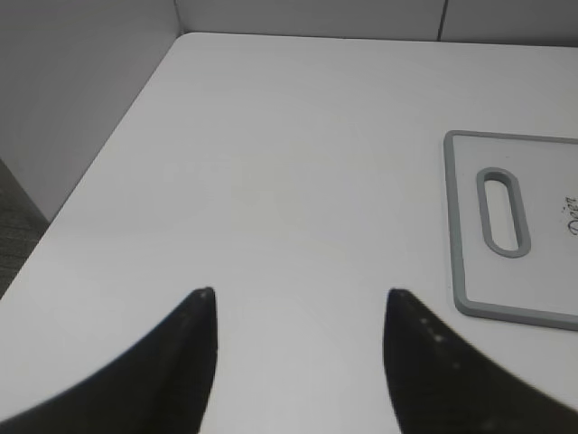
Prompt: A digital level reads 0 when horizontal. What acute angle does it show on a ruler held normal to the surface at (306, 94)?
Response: 90 deg.

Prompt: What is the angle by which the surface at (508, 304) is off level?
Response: 1 deg.

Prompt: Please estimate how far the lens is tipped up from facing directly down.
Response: 40 deg.

